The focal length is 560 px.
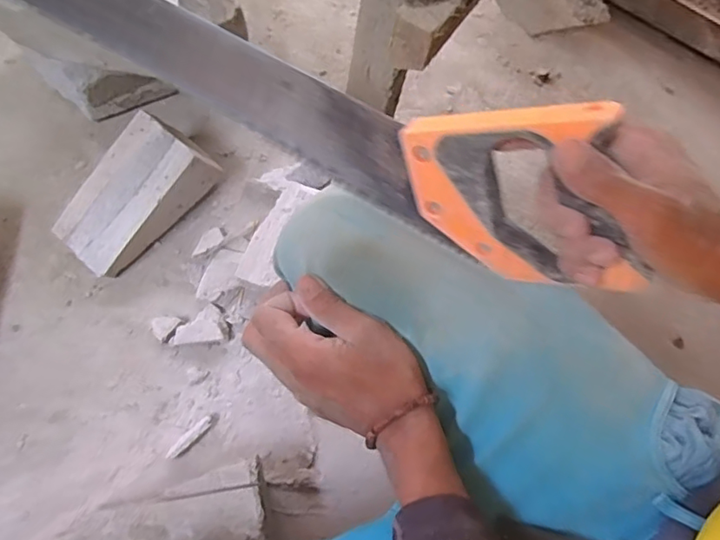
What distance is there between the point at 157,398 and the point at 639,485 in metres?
0.530

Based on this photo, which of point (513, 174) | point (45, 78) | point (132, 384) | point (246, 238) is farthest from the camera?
point (45, 78)

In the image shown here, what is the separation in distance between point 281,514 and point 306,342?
0.358 meters

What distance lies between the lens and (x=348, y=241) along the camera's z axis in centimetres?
38.6

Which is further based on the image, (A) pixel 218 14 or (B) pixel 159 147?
(A) pixel 218 14

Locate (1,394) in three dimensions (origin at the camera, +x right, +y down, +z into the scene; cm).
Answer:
(-43.0, 14.9, 67.6)

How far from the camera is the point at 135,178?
71.0 cm

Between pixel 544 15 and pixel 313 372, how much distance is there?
13.72 inches

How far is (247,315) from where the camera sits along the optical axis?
730 millimetres

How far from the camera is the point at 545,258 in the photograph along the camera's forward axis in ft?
1.157

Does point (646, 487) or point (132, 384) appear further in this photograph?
point (132, 384)

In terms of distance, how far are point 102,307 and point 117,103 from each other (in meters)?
0.297

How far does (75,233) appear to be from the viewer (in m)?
0.722

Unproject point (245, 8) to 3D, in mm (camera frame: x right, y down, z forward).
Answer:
(-187, -427, 919)

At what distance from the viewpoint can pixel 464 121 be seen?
32.7 centimetres

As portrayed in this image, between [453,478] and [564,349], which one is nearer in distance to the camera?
[453,478]

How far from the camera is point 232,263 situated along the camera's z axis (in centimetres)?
74.4

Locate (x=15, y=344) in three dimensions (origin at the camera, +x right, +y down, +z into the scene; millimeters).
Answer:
(-430, 93, 704)

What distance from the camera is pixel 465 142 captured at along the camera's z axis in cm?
32.8

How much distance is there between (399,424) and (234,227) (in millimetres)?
486

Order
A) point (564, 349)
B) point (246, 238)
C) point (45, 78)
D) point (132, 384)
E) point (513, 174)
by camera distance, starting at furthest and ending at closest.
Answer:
1. point (45, 78)
2. point (246, 238)
3. point (132, 384)
4. point (564, 349)
5. point (513, 174)

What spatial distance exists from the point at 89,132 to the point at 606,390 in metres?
0.758

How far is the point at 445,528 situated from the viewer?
0.318m
